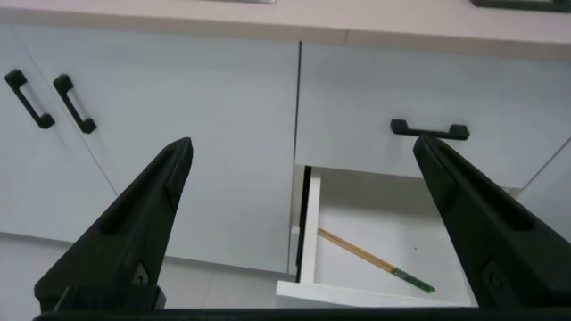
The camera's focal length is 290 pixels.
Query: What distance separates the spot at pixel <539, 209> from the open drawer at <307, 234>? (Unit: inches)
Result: Somewhere around 16.8 in.
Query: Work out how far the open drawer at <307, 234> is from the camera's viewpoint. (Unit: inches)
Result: I'd estimate 18.4 in.
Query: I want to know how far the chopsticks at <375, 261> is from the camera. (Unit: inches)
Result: Somewhere near 22.7 in.
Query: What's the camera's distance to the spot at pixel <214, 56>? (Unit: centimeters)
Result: Roughly 38.5 cm from the viewpoint.
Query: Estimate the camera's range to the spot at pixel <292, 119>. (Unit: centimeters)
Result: It's 44.2 cm away.
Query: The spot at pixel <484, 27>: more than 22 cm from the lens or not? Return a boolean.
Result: True
